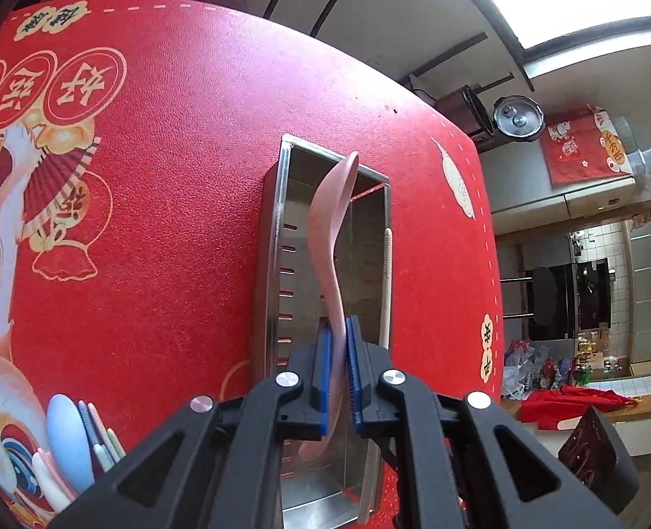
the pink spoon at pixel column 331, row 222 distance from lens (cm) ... 11.2
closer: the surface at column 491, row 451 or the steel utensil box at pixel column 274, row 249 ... surface at column 491, row 451
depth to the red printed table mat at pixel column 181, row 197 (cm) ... 15.5
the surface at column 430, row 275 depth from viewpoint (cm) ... 29.8
